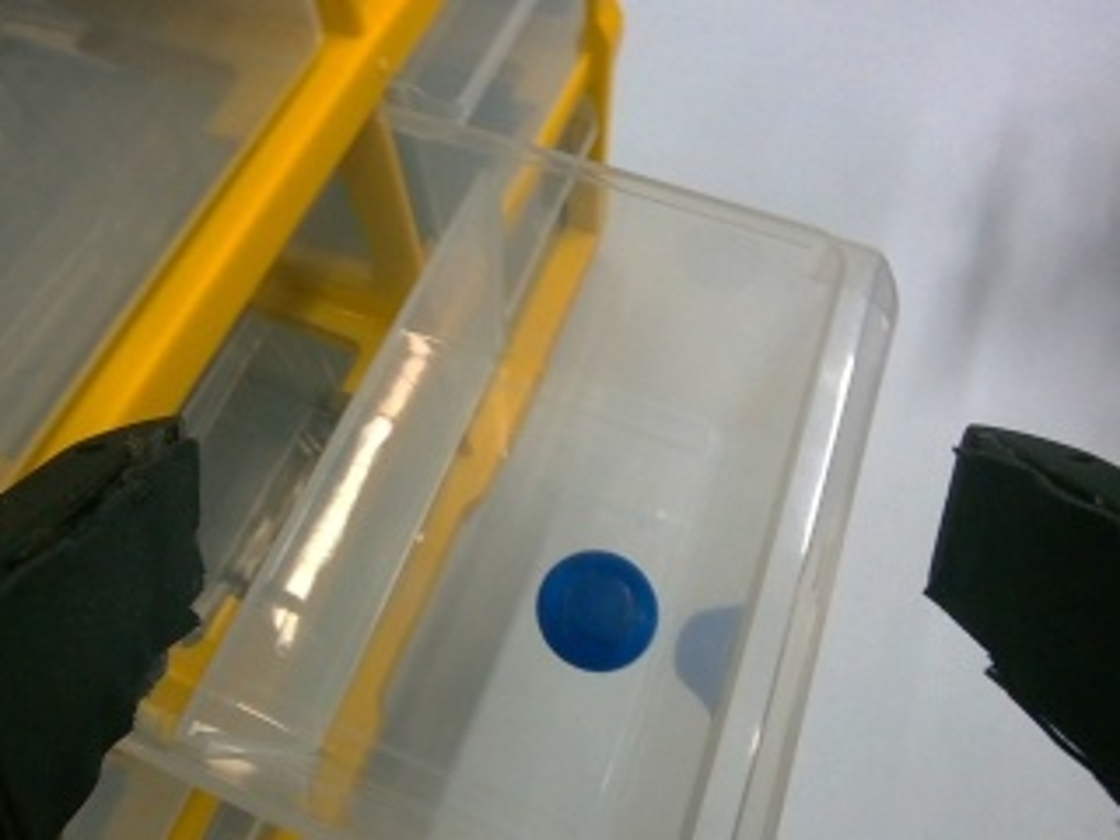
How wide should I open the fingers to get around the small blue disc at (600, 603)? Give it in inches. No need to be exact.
approx. 1 in
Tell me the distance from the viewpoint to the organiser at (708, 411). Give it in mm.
approx. 191 mm
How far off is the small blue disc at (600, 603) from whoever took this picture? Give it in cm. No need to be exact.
approx. 18 cm
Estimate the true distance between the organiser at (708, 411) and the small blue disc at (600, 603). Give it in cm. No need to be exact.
approx. 6 cm
